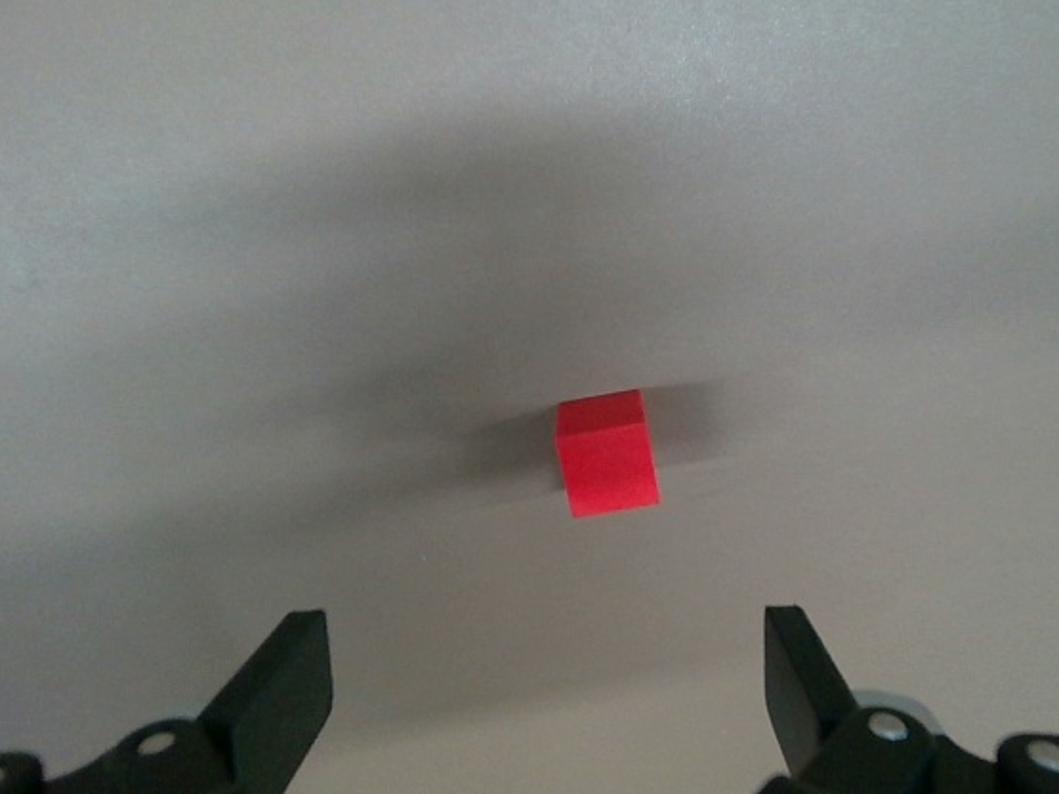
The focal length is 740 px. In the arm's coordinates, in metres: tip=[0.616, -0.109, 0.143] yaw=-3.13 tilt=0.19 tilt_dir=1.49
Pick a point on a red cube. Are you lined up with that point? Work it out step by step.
Red cube: at (603, 445)
Spot straight below the gripper: (574, 387)
Gap right in the image ≈ 0.012 m
Gap up in the image ≈ -0.011 m
Image right, in the arm's axes = (cos(yaw), sin(yaw)) = (cos(-3.13), sin(-3.13)) = (-1.000, -0.012)
Image up, in the arm's axes = (-sin(yaw), cos(yaw)) = (0.012, -1.000)
Move = gap right × image right + gap up × image up = 0.012 × (-1.000, -0.012) + (-0.011) × (0.012, -1.000) = (-0.012, 0.011) m
Goal = tip + move = (0.616, -0.109) + (-0.012, 0.011) = (0.604, -0.098) m
Length of the move = √((-0.012)² + 0.011²) = 0.016 m
Lined up (within 0.02 m)? 0.016 < 0.02, so yes
